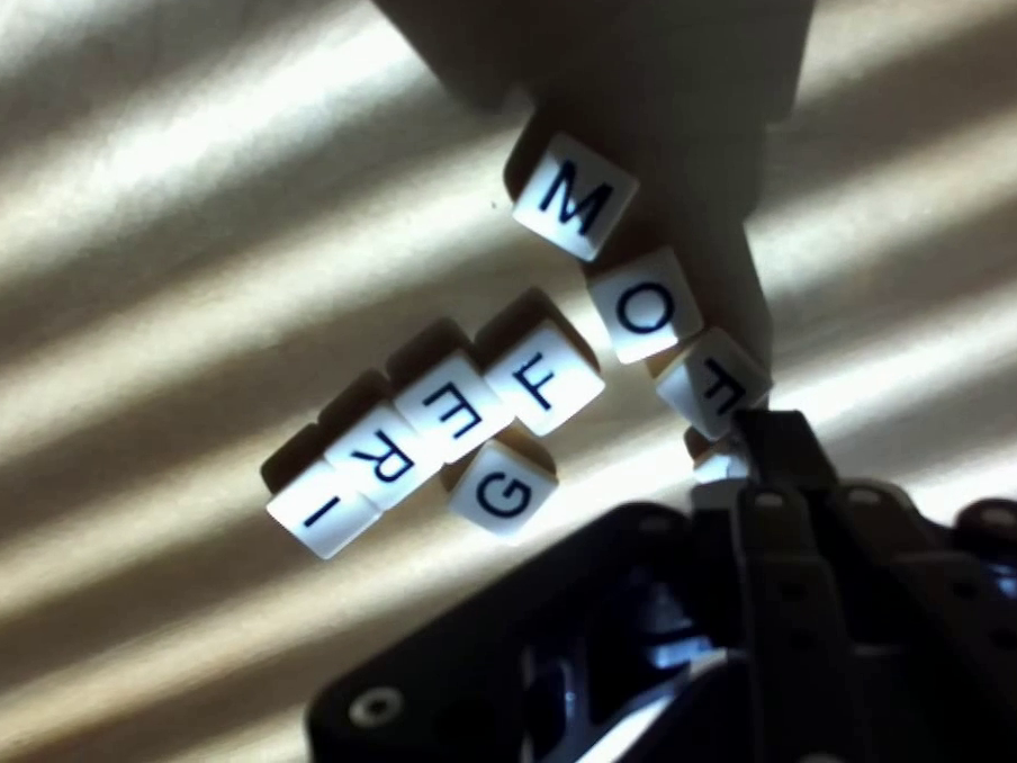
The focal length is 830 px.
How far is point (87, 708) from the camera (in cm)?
20.0
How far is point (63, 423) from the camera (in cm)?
17.5
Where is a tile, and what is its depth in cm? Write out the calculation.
Location: (577, 193)
Edge pixels: (548, 240), (600, 156)
Apparent size = √((600 - 548)² + (240 - 156)²) = 99 px
Real size ≈ 1.9 cm
Depth = focal length × real size / apparent size = 830 × 1.9 / 99 = 15.9 cm
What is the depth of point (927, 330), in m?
0.172
